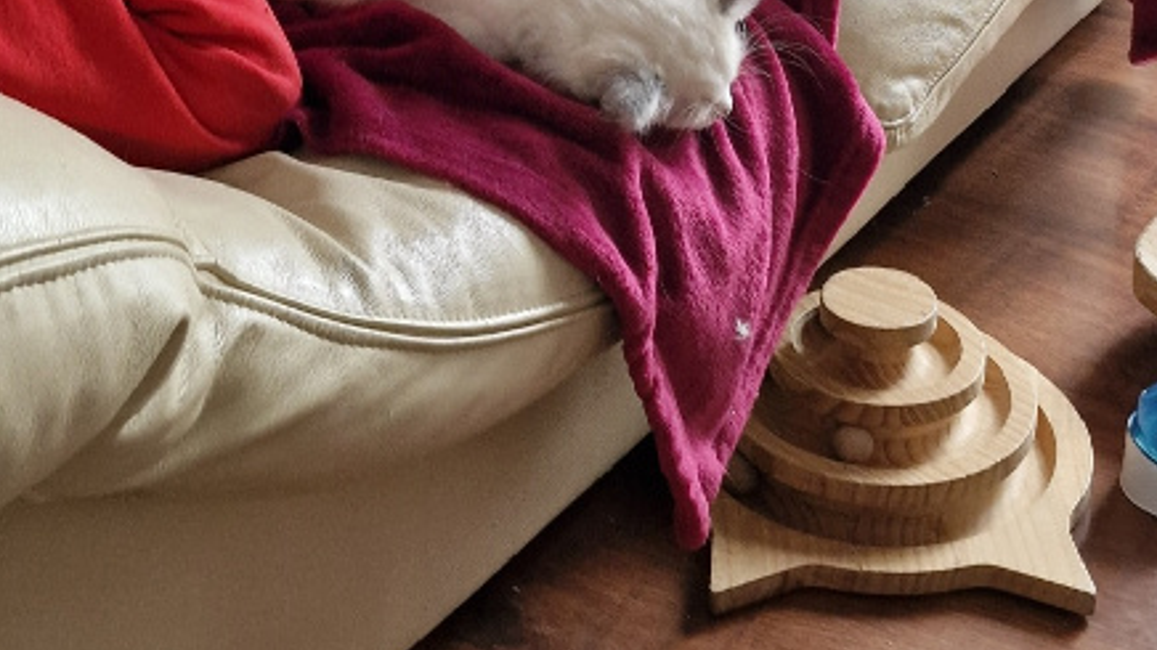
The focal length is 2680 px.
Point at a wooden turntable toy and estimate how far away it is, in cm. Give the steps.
Location: (900, 460)
Endpoints: (741, 441), (1089, 481)
Size in the image = √((1089 - 741)² + (481 - 441)²) = 350 px
Physical size ≈ 27.0 cm
Distance from the camera = focal length · physical size / size in the image = 2680 · 27.0 / 350 = 206.7 cm
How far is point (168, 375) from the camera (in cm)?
154.7
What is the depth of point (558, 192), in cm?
180.5
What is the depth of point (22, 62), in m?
1.671
